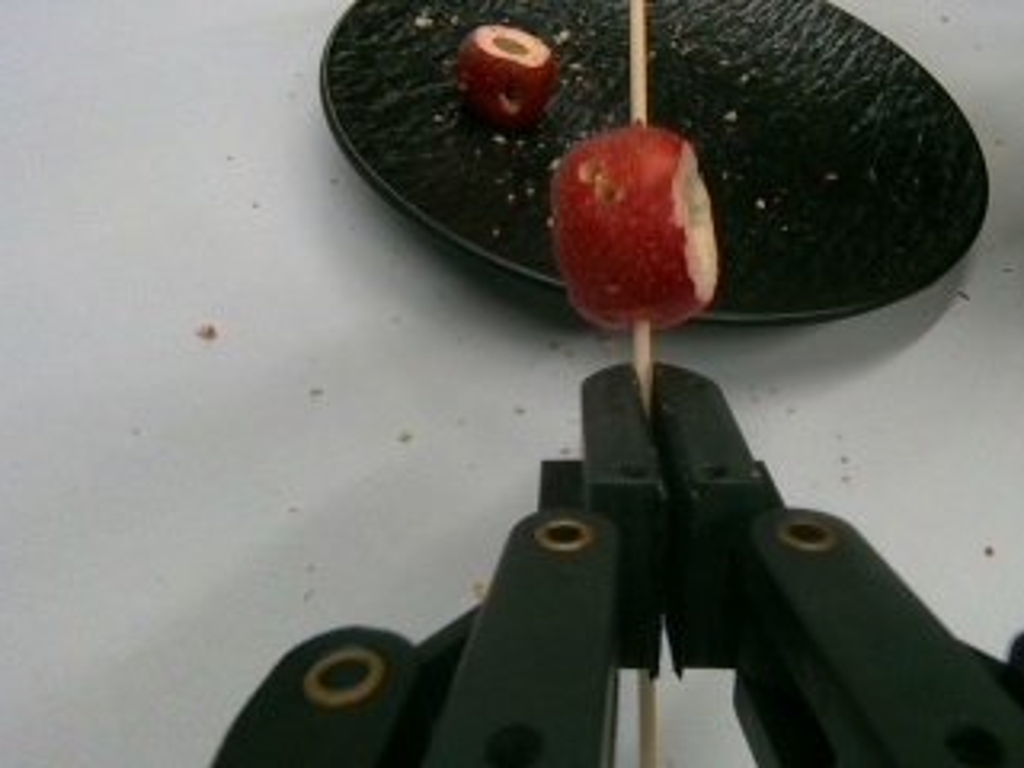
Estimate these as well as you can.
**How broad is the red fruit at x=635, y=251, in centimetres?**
~2 cm

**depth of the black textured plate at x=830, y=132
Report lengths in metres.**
~0.24 m

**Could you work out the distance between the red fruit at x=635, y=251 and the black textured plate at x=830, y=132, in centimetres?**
~19 cm

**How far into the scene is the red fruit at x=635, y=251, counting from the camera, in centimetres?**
~9 cm

